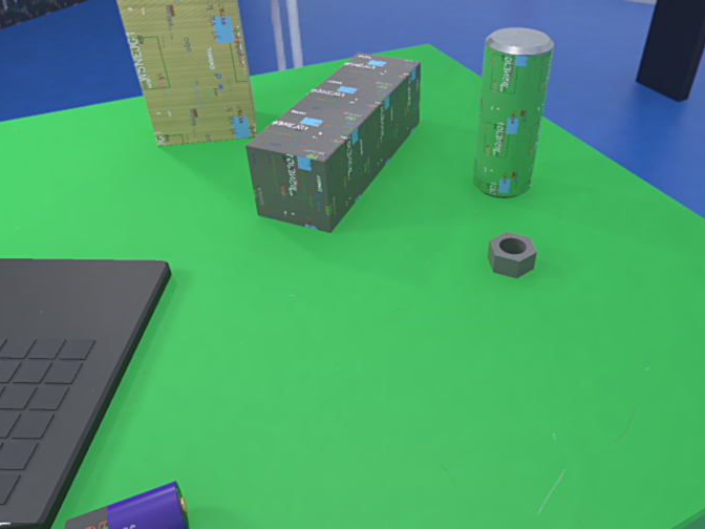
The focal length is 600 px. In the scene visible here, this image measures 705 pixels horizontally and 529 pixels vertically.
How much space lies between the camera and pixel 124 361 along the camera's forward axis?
1.271 feet

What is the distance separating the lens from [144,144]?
2.063 ft

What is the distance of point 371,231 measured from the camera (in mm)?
496

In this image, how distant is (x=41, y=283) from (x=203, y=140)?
23.9 centimetres

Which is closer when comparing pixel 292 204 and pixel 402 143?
pixel 292 204

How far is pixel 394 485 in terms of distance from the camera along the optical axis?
31.9 centimetres

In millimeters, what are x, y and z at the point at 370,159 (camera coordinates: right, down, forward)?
(17, -95, 538)

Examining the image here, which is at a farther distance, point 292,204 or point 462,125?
point 462,125

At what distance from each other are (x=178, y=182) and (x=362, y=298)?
237 mm

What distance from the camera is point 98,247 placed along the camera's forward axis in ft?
1.627

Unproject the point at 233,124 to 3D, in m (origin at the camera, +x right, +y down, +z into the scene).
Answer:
(-0.120, -0.142, 0.619)

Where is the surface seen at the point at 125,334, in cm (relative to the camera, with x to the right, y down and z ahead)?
(-14.6, 4.5, 40.1)

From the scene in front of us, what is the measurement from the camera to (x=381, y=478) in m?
0.323

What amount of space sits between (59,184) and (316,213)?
25.6 cm

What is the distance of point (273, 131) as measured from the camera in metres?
0.492

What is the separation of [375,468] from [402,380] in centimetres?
6.3

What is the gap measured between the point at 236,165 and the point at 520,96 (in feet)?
0.908

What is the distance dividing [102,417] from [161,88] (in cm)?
34.3

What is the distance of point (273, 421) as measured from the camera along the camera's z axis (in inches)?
14.00

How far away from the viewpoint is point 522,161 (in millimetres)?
499
